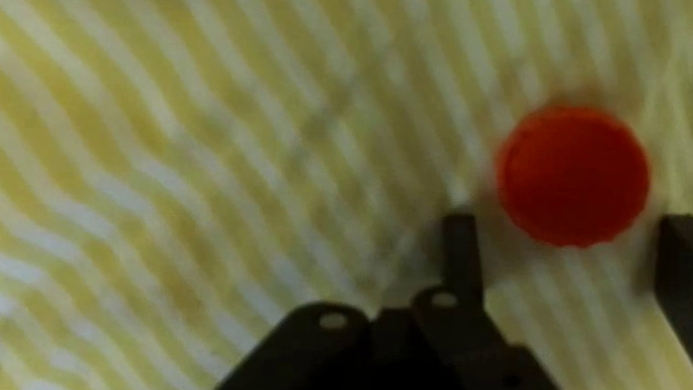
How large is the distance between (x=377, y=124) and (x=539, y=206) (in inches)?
1.52

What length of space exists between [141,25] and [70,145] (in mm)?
26

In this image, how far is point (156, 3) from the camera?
0.129 meters

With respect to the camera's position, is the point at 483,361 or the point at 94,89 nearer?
the point at 483,361

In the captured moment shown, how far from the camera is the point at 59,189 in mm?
142

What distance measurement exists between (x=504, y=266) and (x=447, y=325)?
0.158 feet

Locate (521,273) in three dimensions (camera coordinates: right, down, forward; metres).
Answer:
(0.039, 0.018, 0.163)

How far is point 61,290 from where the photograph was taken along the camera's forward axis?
0.153 m

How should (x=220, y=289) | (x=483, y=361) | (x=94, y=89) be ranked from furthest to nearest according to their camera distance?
(x=220, y=289) > (x=94, y=89) > (x=483, y=361)

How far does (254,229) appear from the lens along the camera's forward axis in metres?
0.152

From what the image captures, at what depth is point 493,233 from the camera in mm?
159

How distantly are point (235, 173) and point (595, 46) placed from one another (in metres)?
0.075

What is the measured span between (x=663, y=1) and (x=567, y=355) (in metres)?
0.084

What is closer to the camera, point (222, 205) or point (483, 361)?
point (483, 361)

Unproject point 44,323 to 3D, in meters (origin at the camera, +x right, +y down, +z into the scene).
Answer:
(-0.059, 0.025, 0.155)

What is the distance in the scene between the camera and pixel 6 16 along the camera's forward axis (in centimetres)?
12.8

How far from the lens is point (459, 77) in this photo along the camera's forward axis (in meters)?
0.142

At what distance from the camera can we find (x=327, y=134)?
0.144 m

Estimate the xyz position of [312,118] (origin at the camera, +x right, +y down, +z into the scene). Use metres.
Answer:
(-0.006, -0.015, 0.142)

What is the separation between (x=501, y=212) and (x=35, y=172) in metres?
0.090

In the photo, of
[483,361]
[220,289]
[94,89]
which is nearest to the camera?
[483,361]

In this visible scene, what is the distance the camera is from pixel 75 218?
5.72 inches
